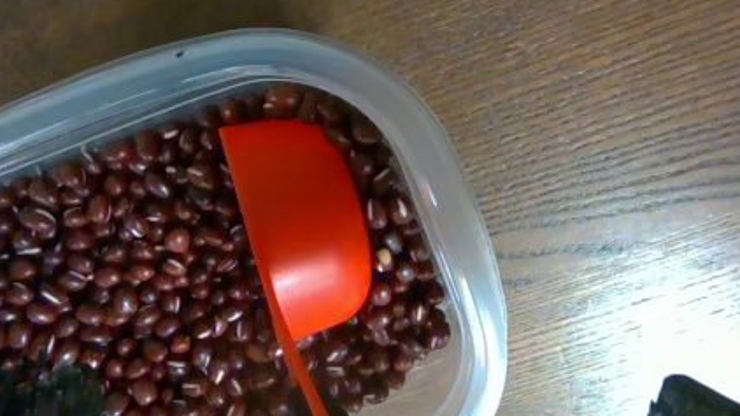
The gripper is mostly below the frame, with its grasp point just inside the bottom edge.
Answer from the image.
The red plastic scoop @ (x=297, y=197) lies roughly 0.060 m from the fingertips.
